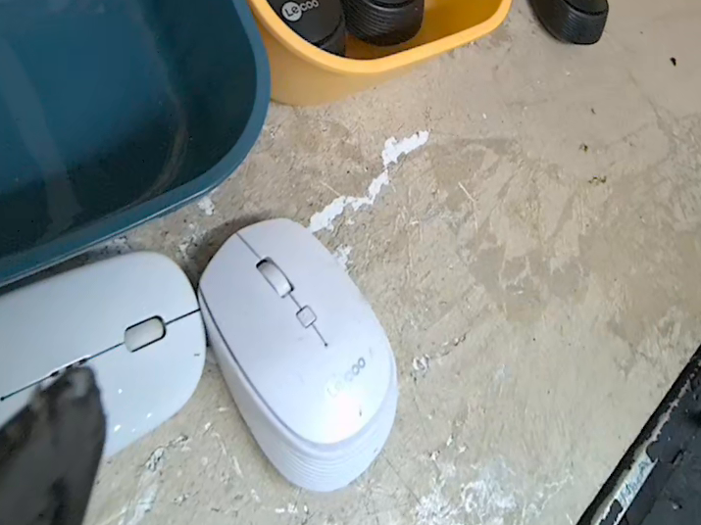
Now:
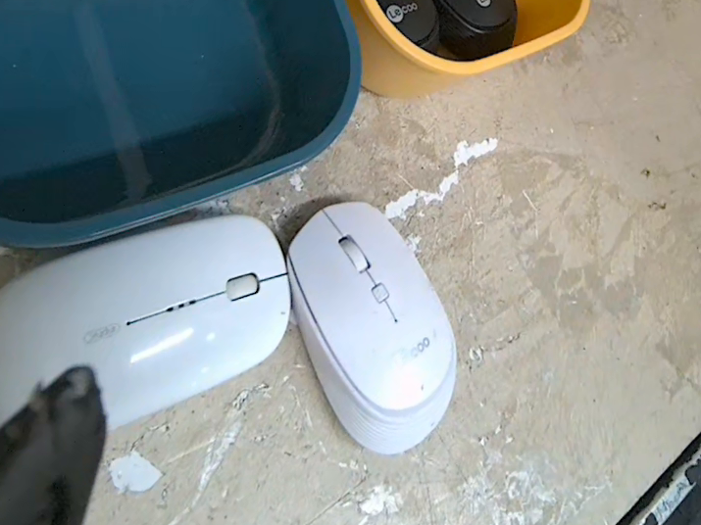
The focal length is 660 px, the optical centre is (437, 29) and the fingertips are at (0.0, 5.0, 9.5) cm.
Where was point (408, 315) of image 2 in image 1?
[339, 336]
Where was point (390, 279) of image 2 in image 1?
[317, 299]
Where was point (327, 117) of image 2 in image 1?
[236, 133]
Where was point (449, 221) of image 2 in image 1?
[382, 225]
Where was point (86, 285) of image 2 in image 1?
out of view
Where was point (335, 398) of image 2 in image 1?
[264, 439]
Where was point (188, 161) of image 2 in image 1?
[84, 197]
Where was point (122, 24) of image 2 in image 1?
[31, 51]
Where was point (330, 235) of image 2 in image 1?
[247, 260]
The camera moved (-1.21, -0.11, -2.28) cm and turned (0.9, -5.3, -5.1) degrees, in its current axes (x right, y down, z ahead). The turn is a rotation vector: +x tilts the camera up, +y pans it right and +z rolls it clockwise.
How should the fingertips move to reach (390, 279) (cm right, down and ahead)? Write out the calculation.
Same point in image 1: (317, 299)
Lens distortion: small
Corrected for the turn = (317, 299) rotated by (-0.9, 5.3, 5.1) degrees = (355, 298)
Shift in x = 355 - 390 = -35 px
Pixels from centre = 355 - 437 = -82 px
Depth = (focal length × move right - pixels from centre × move ahead) / shift = (660 × (-1.21) - (-82) × (-2.28)) / (-35) = (-798.6 - 186.96) / (-35) = -985.56 / (-35) = 28.2 cm
Right of the camera ≈ -2.0 cm
Down from the camera ≈ 10.0 cm
From the fingertips = (right, down, depth) - fingertips = (-2.0, 10.0, 28.2) - (0.0, 5.0, 9.5) = (-2.0, 5.0, 18.7) cm
Between the fingers? no
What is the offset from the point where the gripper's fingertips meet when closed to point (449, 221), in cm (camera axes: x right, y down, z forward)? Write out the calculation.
Same point in image 1: (382, 225)
Lens distortion: small
Corrected for the turn = (382, 225) rotated by (-0.9, 5.3, 5.1) degrees = (425, 232)
Shift in x = 425 - 449 = -24 px
Pixels from centre = 425 - 437 = -12 px
Depth = (focal length × move right - pixels from centre × move ahead) / shift = (660 × (-1.21) - (-12) × (-2.28)) / (-24) = (-798.6 - 27.36) / (-24) = -825.96 / (-24) = 34.4 cm
Right of the camera ≈ 0.6 cm
Down from the camera ≈ 9.4 cm
From the fingertips = (right, down, depth) - fingertips = (0.6, 9.4, 34.4) - (0.0, 5.0, 9.5) = (0.6, 4.4, 24.9) cm
Between the fingers? no
